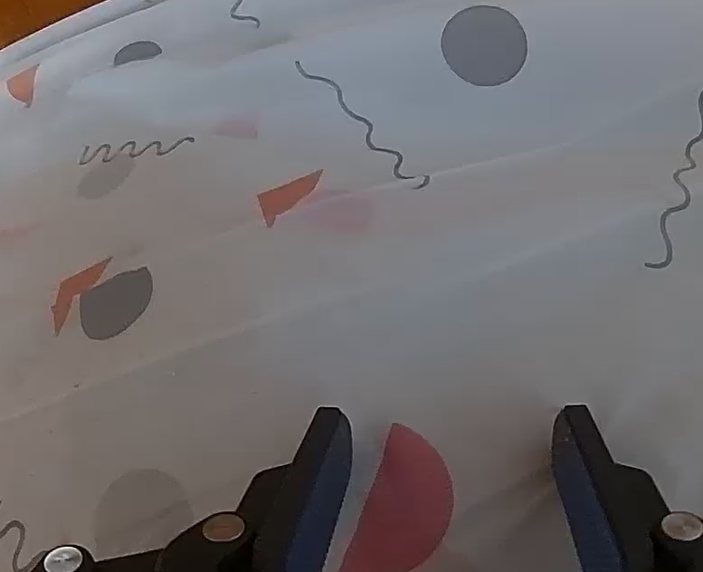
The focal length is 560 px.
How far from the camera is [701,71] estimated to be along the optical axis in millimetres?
158

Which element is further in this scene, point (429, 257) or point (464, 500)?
point (429, 257)

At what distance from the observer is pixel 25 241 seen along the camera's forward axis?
0.22 m

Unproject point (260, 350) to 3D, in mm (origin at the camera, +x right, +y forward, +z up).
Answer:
(-26, 153, -18)

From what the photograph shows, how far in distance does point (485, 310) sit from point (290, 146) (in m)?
0.11

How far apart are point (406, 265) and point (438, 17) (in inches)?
3.84

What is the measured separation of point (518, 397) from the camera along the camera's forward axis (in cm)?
12.7

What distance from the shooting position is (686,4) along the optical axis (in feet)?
0.50

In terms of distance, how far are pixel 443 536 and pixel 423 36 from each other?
0.17 metres

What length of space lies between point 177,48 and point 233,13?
3.5 centimetres

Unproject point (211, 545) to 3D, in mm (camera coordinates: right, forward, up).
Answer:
(-22, 76, -39)

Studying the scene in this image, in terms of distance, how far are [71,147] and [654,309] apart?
27.4 cm

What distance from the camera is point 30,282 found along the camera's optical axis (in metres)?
0.20

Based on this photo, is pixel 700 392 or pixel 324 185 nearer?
pixel 700 392

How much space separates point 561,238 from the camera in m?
0.15

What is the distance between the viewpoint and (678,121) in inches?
6.58

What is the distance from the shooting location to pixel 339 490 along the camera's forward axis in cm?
10.7

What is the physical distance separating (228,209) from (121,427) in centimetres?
8.7

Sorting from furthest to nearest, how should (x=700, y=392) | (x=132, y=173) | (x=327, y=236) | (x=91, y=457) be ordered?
(x=132, y=173) → (x=327, y=236) → (x=91, y=457) → (x=700, y=392)

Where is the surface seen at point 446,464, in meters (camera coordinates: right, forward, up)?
(0.021, 0.121, -0.041)

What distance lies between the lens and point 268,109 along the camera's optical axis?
228 millimetres

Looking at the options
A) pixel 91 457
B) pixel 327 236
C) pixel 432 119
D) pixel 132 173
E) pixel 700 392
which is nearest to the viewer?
pixel 700 392
